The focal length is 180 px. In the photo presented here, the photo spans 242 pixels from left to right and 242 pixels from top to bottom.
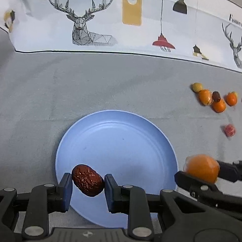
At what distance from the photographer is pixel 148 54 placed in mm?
493

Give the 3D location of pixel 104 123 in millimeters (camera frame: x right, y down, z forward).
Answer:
(-30, 5, 326)

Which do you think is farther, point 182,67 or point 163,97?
point 182,67

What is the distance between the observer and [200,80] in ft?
1.590

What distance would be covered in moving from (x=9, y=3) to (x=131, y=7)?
1.141ft

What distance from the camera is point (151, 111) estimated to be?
380mm

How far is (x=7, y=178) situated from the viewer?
0.236 meters

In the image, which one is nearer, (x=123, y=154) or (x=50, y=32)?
(x=123, y=154)

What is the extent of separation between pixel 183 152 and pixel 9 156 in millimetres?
317

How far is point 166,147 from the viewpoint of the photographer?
1.042 ft

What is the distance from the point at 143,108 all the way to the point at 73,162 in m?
0.186

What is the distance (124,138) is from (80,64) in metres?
0.211

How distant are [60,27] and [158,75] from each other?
0.302 meters

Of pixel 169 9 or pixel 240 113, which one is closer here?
pixel 240 113

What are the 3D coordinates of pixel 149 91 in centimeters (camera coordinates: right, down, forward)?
(6.5, -6.6, 41.0)

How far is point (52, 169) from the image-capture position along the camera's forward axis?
0.869ft

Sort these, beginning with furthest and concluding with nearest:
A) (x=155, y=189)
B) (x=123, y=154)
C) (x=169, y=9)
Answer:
(x=169, y=9) > (x=123, y=154) > (x=155, y=189)

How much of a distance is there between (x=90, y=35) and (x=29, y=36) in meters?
0.171

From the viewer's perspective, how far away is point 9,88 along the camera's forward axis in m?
0.315

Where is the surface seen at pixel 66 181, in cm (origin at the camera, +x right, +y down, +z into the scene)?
(-3.7, 4.1, 11.6)

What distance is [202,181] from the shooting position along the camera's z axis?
0.154 metres

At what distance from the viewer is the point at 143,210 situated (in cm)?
7.7

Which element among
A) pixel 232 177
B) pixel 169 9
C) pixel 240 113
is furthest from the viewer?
pixel 169 9
